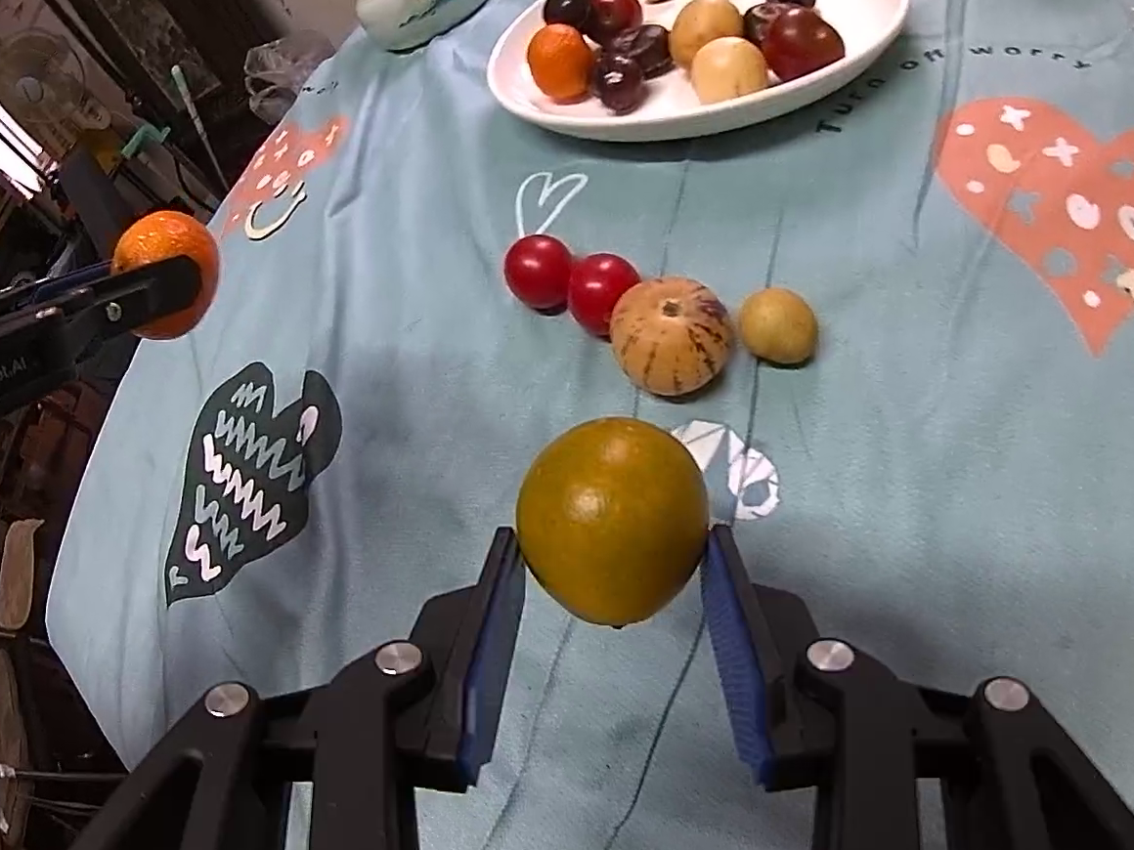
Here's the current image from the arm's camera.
closer one (the small pale fruit at [777, 325], the smooth yellow-green citrus at [613, 518]) = smooth yellow-green citrus
true width of the striped tan melon at [672, 336] (cm) = 4
the striped tan melon at [672, 336] ↔ the small pale fruit at [777, 325] distance (cm) = 4
